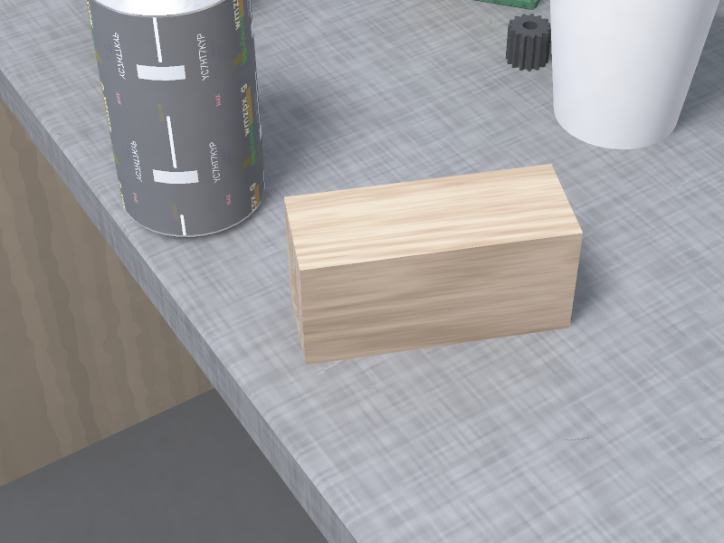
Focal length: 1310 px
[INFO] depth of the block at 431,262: 0.502 metres
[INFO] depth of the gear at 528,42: 0.664 metres
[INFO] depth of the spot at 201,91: 0.529 metres
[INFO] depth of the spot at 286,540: 1.557 metres
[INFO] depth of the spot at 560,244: 0.508 metres
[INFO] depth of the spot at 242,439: 1.670 metres
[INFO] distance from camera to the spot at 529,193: 0.523 metres
